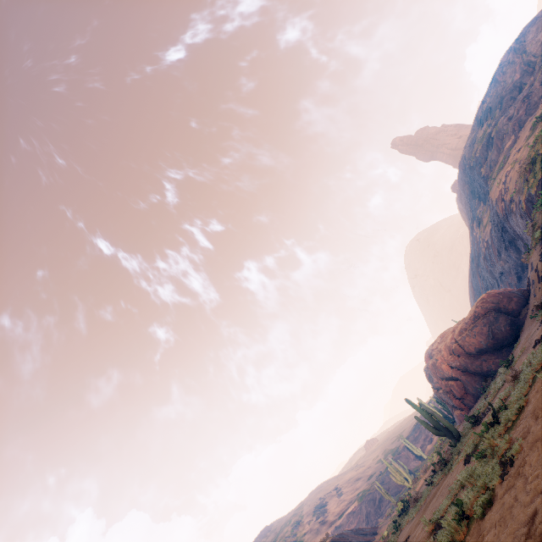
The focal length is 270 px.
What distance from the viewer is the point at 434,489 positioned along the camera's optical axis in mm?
12289

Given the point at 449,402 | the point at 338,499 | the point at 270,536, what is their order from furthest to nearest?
the point at 270,536 → the point at 338,499 → the point at 449,402

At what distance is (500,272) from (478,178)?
74.7 ft

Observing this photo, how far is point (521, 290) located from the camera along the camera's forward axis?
20.8 metres

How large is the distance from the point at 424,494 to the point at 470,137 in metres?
76.9

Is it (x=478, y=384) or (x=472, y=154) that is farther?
(x=472, y=154)

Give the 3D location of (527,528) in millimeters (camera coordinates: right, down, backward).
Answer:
(3166, 3177, -3350)

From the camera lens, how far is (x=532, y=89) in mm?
38688

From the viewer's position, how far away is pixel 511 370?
9.73m

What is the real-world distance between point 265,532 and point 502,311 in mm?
85042

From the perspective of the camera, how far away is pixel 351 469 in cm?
7162

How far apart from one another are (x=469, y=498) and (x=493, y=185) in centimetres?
4716

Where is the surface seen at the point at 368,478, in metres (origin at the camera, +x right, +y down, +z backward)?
(20.95, 44.52, -58.03)

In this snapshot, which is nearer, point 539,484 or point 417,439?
point 539,484

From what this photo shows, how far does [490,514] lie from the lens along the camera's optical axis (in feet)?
15.2

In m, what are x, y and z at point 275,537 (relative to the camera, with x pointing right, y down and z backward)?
(1.07, 61.43, -62.50)

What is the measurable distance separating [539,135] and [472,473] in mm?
30338

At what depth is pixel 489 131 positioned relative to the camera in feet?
159

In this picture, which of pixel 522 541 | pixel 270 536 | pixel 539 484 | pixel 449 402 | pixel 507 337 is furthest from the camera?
pixel 270 536

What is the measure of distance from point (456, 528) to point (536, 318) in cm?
1497

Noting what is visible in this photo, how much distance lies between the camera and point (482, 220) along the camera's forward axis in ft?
167

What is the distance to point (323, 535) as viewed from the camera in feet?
165

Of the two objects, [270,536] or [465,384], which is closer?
[465,384]
